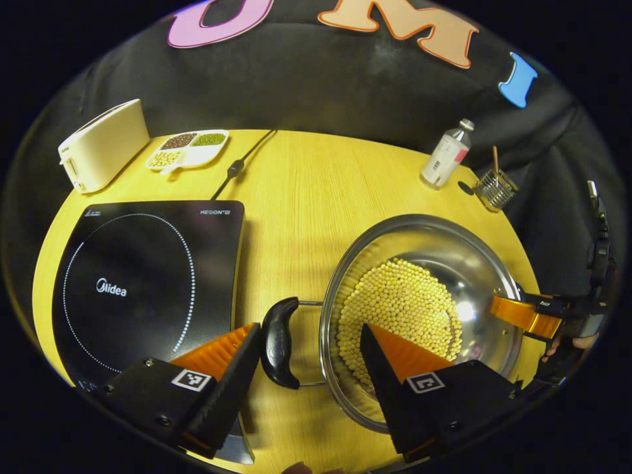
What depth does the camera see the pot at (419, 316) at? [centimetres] 20.2 centimetres.
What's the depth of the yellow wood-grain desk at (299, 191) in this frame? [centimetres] 30.8 centimetres.
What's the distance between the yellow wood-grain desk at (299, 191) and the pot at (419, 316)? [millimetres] 251 millimetres.
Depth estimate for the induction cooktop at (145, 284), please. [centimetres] 14.2 centimetres.
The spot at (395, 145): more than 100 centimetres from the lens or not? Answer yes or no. No.
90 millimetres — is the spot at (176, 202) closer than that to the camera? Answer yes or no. No.
